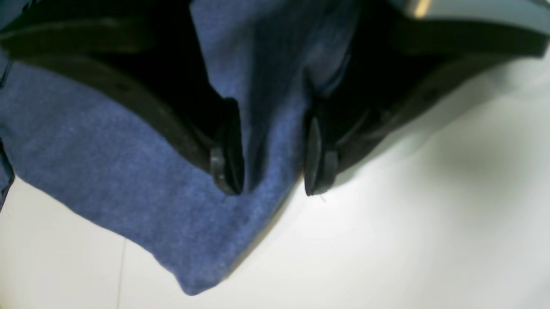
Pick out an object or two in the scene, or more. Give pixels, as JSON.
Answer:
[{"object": "table", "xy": [408, 215]}, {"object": "t-shirt", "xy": [129, 163]}]

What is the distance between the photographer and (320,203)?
0.12 metres
